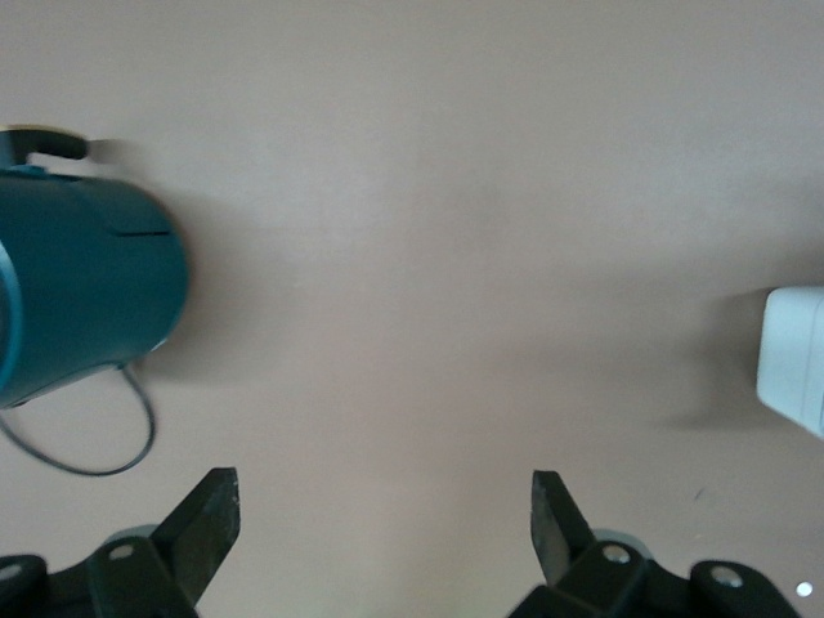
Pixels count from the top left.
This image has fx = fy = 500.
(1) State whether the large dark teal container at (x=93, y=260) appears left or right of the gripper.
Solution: left
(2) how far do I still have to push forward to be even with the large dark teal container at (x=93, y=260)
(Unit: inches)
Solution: 12.0
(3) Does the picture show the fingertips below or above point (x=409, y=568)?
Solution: above
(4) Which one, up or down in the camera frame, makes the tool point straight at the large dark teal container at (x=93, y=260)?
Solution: up
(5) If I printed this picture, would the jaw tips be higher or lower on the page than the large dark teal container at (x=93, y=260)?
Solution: lower
